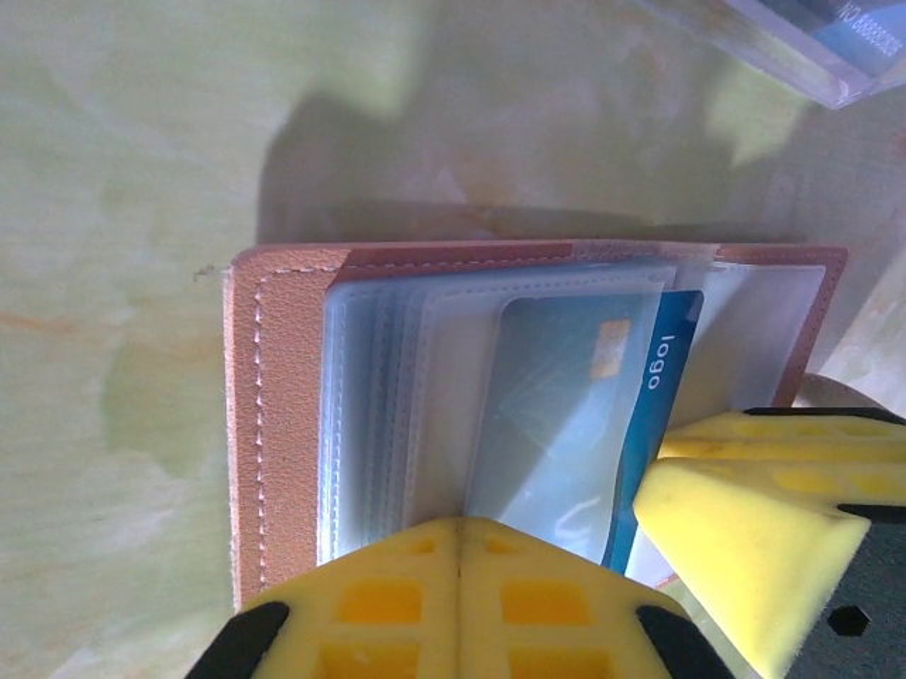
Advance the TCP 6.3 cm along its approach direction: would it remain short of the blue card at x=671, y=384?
no
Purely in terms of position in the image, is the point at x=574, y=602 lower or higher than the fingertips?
lower
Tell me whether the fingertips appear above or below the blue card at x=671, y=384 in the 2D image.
below
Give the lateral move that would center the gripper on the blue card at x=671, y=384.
right by 4.4 cm
